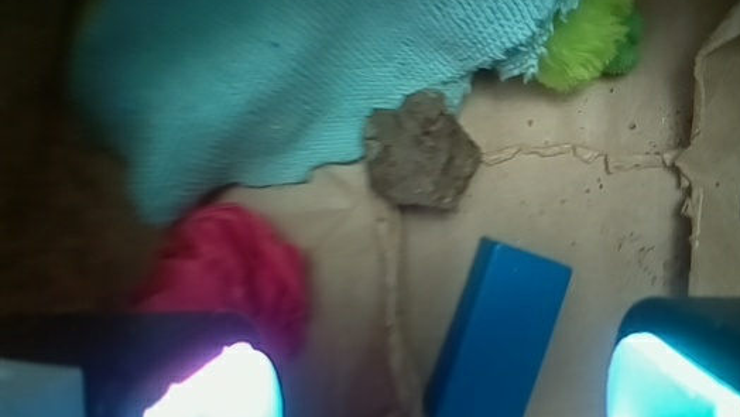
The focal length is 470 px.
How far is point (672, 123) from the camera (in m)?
0.158
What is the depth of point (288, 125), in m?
0.124
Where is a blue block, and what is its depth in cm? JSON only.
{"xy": [497, 341], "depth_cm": 13.7}
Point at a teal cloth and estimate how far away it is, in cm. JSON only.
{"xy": [240, 48], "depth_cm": 10.8}
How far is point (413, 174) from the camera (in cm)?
11.7
